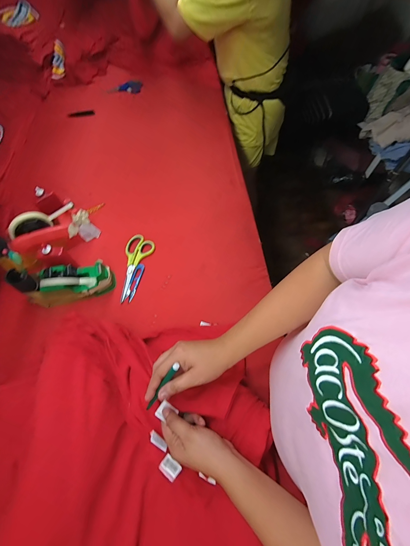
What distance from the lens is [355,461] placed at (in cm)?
21.6

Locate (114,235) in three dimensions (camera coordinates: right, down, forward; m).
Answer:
(-0.255, -0.105, 0.700)

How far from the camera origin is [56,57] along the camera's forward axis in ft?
3.234

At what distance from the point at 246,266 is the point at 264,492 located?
1.473ft

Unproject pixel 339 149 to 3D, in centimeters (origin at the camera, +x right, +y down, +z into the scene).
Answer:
(83.8, -76.7, 155.3)

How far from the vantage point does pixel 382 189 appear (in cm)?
159.6

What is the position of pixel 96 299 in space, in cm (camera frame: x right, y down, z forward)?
(-26.2, 6.4, 60.7)

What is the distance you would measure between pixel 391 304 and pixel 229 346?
0.243m

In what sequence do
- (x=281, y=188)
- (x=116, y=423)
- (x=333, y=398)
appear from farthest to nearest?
(x=281, y=188), (x=116, y=423), (x=333, y=398)

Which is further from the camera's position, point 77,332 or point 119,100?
point 119,100

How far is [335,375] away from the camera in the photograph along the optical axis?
231 mm

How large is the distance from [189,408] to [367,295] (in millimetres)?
360

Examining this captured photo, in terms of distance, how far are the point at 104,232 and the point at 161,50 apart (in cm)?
83.2

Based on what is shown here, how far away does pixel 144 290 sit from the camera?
0.630 m

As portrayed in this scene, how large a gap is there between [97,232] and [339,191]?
1625 mm

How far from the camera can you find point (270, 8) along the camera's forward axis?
747 millimetres

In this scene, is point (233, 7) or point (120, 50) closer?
point (233, 7)

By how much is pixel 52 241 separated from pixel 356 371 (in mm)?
684

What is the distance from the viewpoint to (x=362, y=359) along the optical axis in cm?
21.2

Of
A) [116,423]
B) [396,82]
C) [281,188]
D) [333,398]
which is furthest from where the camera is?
[281,188]

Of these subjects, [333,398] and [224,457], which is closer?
[333,398]

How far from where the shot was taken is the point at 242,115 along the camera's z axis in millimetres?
1022

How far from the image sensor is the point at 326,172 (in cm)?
166.8
